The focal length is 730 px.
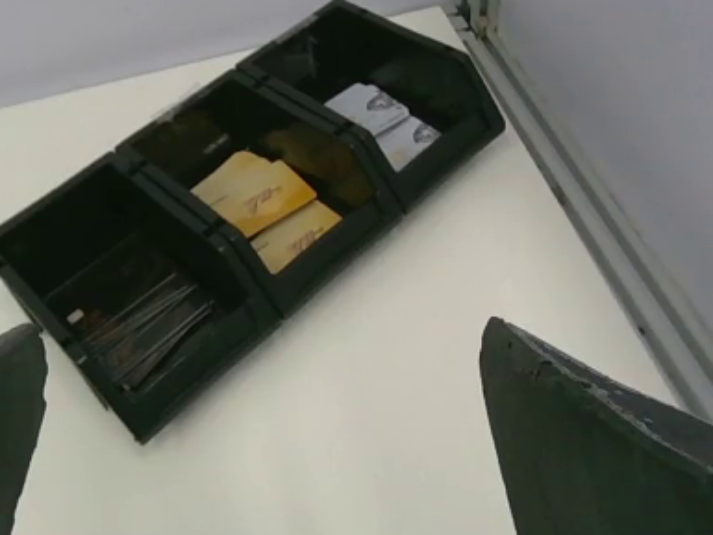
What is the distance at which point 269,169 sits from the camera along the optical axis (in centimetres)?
58.3

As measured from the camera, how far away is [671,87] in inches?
19.54

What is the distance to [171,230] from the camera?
1.638 feet

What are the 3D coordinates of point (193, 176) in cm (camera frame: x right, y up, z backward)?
(-13.5, 7.5, -58.6)

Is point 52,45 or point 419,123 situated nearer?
point 419,123

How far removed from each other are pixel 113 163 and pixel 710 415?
1.398ft

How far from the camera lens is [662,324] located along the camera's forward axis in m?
0.51

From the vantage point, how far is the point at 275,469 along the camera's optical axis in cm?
44.5

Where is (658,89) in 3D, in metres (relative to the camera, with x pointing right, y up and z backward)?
(0.204, 0.122, -0.511)

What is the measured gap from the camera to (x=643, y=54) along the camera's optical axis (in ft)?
1.69

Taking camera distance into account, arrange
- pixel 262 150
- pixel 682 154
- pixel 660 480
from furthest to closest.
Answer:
1. pixel 262 150
2. pixel 682 154
3. pixel 660 480

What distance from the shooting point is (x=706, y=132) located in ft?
1.55

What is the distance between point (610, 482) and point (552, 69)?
61.5 centimetres

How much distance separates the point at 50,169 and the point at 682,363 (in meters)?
0.52

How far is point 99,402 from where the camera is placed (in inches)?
18.90

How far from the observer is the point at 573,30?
0.60 meters

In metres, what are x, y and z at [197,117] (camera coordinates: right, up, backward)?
(-0.127, 0.119, -0.562)

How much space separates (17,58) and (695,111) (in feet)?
1.96

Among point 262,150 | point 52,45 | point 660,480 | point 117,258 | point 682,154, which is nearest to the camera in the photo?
point 660,480

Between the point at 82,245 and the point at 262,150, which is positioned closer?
the point at 82,245

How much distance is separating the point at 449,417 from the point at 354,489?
0.07m

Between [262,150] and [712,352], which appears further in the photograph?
[262,150]
